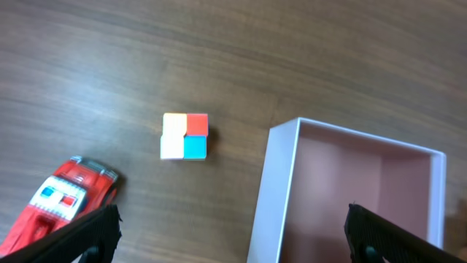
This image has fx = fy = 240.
If this photo were mirrored left to right, would the red toy truck end up on the left half?
=> no
If a robot used the red toy truck's position as its estimate of where the coloured block at pixel (x=195, y=142) is, which way would that estimate be off in the image, right or left?
=> left
